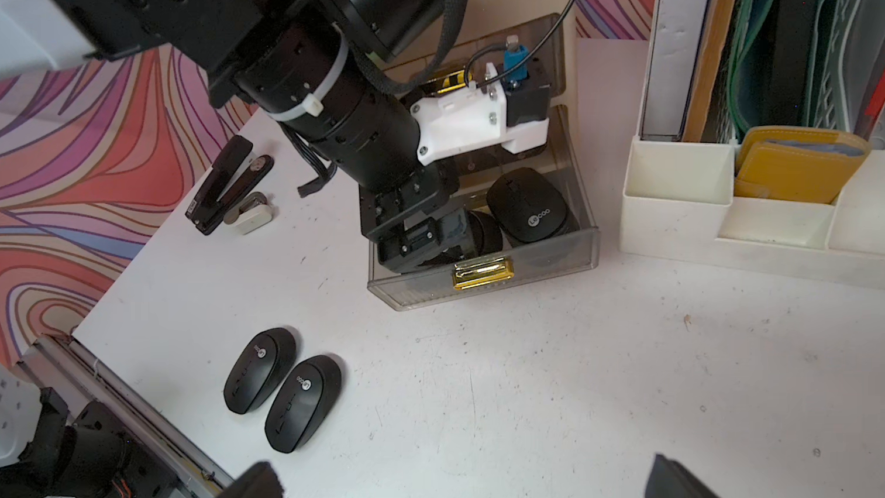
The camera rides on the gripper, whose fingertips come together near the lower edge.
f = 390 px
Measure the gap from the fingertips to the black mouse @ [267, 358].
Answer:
17.2 inches
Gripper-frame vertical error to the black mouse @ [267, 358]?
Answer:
8.4 inches down
